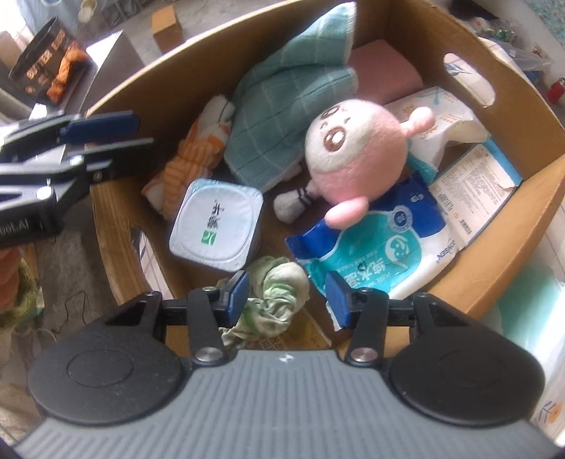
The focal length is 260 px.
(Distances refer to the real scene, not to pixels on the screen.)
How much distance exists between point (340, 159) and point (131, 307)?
0.162 m

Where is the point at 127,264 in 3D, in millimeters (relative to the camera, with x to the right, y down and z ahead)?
(-118, 38, 169)

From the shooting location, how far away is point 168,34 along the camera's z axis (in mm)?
978

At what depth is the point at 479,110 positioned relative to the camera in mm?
231

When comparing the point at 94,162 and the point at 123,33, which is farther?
the point at 123,33

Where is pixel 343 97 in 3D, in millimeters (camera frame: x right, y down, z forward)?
(51, -105, 220)

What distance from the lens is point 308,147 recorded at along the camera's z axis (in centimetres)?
21.2

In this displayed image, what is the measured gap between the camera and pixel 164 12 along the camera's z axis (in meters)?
0.975

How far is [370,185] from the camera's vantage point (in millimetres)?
195

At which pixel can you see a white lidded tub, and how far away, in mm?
[215,225], 197 mm

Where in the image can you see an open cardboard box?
[530,198]

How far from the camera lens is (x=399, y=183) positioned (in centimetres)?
21.5

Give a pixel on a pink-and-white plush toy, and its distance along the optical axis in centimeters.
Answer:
(356, 154), 18.4 centimeters

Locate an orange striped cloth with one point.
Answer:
(187, 166)

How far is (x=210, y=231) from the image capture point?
0.196 metres

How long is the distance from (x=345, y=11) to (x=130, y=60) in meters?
0.808

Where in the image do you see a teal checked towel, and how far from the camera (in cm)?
(283,117), 22.6 cm

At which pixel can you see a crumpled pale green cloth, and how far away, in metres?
[279,310], 0.171 metres

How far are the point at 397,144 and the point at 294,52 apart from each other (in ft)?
0.402

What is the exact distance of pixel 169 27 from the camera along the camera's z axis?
949mm

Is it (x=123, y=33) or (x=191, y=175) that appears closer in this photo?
(x=191, y=175)

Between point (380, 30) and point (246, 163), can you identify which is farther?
point (380, 30)

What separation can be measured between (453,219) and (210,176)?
0.780 feet
